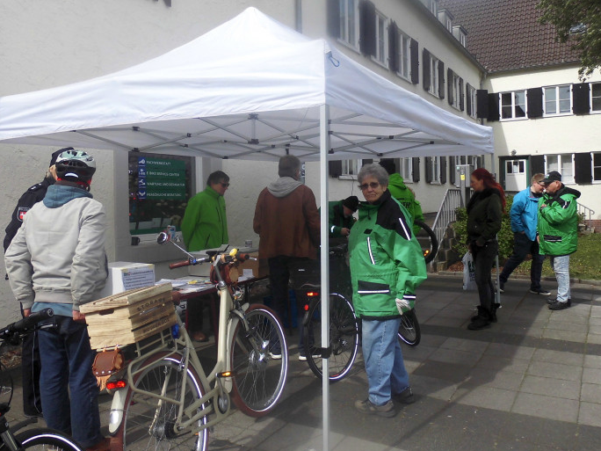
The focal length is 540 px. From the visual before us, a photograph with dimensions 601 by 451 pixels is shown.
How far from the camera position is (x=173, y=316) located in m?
3.08

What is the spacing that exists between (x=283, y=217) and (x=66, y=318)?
7.74 feet

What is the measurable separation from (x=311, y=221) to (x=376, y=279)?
5.07ft

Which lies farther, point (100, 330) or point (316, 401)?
point (316, 401)

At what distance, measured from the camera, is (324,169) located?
2960 mm

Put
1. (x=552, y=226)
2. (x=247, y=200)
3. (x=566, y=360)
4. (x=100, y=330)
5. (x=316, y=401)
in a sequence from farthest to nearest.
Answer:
(x=247, y=200)
(x=552, y=226)
(x=566, y=360)
(x=316, y=401)
(x=100, y=330)

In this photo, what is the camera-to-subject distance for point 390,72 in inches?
587

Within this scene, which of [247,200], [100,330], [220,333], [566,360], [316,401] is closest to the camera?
[100,330]

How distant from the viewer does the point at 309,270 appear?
4.78 metres

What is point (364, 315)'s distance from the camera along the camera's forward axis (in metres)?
3.76

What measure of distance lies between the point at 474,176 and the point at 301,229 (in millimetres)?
2201

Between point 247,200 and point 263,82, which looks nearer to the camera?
point 263,82

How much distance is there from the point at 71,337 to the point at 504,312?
5739 mm

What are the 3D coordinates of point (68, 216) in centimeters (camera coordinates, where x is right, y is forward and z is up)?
(-135, 316, 5)

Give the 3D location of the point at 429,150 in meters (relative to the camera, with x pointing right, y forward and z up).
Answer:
(1.47, 6.20, 0.85)

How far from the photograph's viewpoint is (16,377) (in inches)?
193

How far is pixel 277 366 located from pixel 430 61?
16.8 m

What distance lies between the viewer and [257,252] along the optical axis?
598cm

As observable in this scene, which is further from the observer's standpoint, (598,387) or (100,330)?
(598,387)

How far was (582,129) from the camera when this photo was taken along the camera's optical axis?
76.9 ft

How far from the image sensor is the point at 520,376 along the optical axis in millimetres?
4755

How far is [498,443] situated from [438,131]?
231 cm

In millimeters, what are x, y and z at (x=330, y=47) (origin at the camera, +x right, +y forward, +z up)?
(166, 2971, 971)
